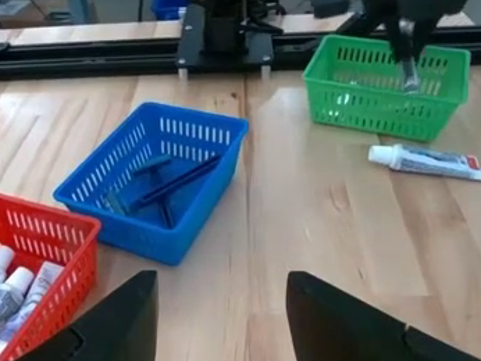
Input: Using clock directions with 12 straight ahead, is the white toothpaste tube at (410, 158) nearer 9 o'clock or 3 o'clock for someone behind the camera facing the same way? Format: JSON
Output: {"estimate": "3 o'clock"}
Input: To centre the white toothpaste tube in a zoomed-in view, which direction should the image itself be dragged, left or right? Format: JSON
Output: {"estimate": "left"}
